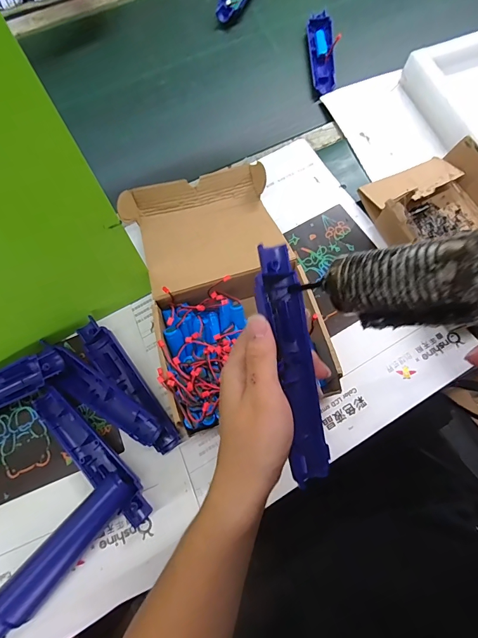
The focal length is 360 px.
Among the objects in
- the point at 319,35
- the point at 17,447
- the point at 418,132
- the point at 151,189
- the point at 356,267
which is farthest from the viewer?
the point at 319,35

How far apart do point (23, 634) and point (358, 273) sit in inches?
16.75

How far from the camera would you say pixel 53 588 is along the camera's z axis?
33.2 cm

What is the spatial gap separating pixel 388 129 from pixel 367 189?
4.76 inches

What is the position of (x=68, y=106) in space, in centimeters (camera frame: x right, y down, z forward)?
(-26.5, -33.1, 56.5)

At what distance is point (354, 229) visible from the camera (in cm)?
46.7

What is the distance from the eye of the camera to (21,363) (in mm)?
387

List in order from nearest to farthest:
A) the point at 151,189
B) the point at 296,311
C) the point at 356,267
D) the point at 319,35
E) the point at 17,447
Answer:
1. the point at 356,267
2. the point at 296,311
3. the point at 17,447
4. the point at 151,189
5. the point at 319,35

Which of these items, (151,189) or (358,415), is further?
(151,189)

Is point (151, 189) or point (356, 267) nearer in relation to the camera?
point (356, 267)

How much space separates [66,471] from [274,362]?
0.903 feet

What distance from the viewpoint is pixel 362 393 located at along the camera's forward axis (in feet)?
1.296

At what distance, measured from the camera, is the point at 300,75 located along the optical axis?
556 mm

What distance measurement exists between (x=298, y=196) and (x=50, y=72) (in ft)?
1.511

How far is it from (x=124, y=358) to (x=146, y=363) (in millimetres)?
29

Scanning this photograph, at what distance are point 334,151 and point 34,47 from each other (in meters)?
0.507

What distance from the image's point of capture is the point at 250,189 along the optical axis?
18.70 inches

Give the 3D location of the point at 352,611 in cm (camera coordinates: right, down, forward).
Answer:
(11.2, 28.9, 35.8)

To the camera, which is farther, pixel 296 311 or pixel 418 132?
pixel 418 132

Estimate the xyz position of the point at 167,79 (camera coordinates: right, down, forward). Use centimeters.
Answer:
(-11.0, -37.0, 56.0)

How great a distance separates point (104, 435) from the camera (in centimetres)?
38.3

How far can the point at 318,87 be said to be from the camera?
0.544m

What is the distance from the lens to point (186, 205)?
0.471 metres
